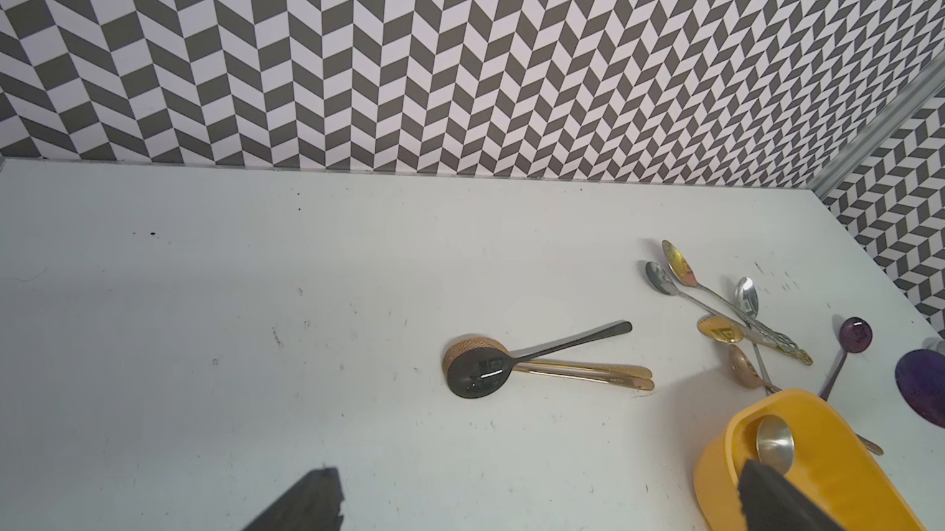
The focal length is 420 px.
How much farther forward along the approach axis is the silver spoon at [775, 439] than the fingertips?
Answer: 21.2 cm.
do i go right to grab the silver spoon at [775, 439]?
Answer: Yes
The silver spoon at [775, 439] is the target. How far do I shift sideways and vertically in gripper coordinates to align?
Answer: Right 24.9 cm, down 25.4 cm.
